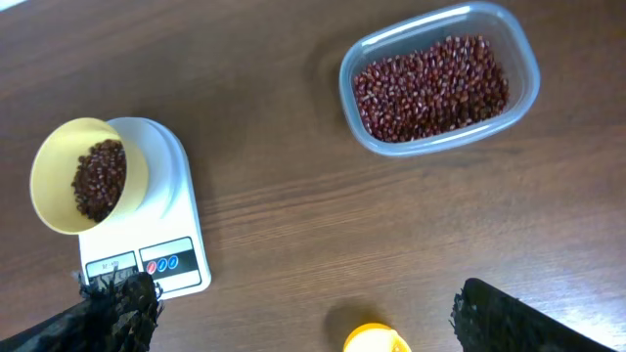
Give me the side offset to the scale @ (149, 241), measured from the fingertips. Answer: Left 19 centimeters
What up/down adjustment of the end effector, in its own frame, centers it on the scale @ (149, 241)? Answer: Down 15 centimeters
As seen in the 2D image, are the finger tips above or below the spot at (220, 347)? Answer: Above
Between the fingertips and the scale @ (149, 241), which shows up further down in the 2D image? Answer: The fingertips
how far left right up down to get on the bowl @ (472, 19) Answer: Right 15 centimeters, then up 8 centimeters
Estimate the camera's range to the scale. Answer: About 36 centimeters
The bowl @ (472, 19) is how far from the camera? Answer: About 28 centimeters
